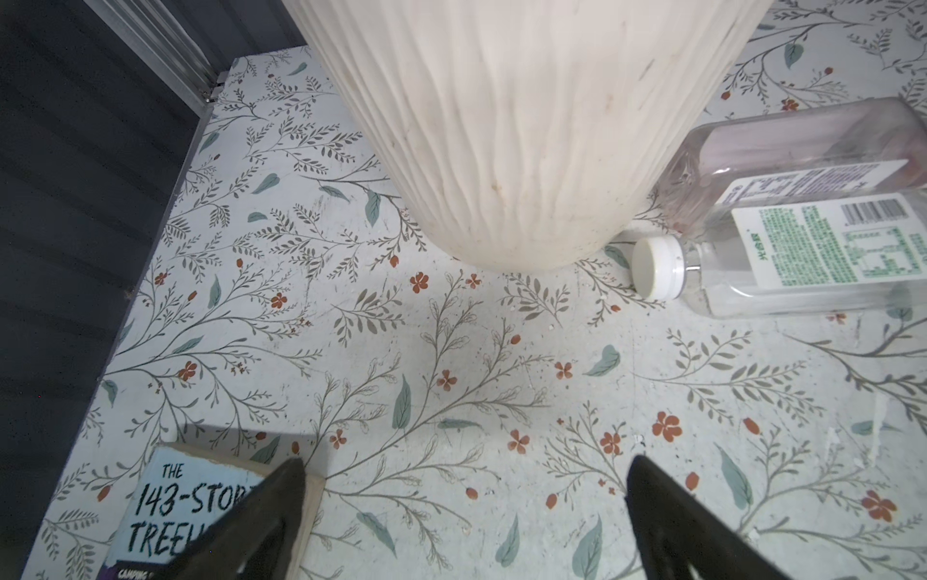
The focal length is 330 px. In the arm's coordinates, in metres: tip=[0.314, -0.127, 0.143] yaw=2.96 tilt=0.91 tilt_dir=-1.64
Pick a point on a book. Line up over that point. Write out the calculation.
Book: pixel (194, 482)
Going straight down, the gripper lands at: (492, 461)
Error right in the picture ≈ -0.196 m
Error up in the picture ≈ -0.010 m
Picture right, in the arm's axes = (cos(yaw), sin(yaw)) = (cos(2.96), sin(2.96)) = (-0.984, 0.181)
Picture up, in the arm's axes = (-sin(yaw), cos(yaw)) = (-0.181, -0.984)
Move = error right × picture right + error up × picture up = -0.196 × (-0.984, 0.181) + (-0.010) × (-0.181, -0.984) = (0.195, -0.026) m
New position = tip + move = (0.314, -0.127) + (0.195, -0.026) = (0.509, -0.153) m
Length of the move = √(0.195² + (-0.026)²) = 0.197 m
Lined up to begin with (within 0.02 m)? 0.197 ≥ 0.02, so no
